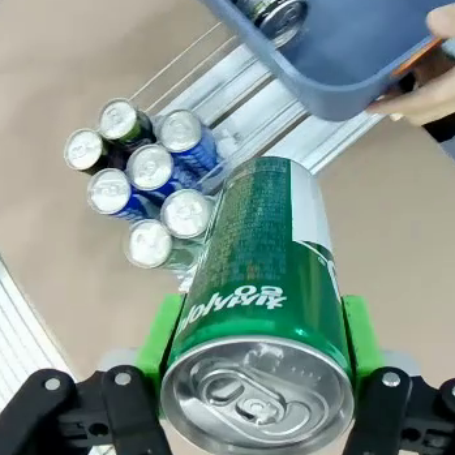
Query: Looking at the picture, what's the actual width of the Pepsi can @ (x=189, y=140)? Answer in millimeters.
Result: ~49 mm
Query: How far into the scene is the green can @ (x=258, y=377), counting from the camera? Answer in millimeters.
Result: ~103 mm
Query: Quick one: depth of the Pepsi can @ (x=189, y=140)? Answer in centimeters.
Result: ~50.6 cm
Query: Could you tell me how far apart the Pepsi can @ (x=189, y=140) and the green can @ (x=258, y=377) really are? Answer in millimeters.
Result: ~420 mm
